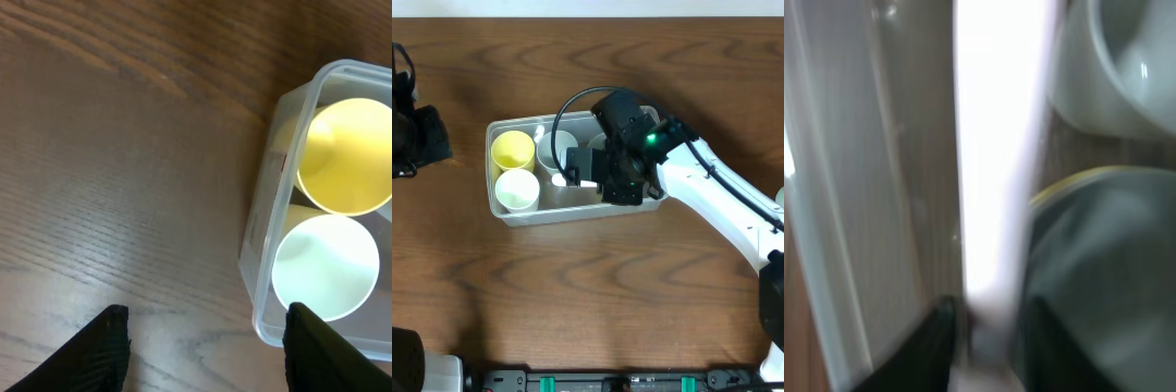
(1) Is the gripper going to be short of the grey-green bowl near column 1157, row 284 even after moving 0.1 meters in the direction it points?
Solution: Nope
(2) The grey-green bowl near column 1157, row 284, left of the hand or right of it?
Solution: In the photo, the grey-green bowl near column 1157, row 284 is found to the right of the gripper.
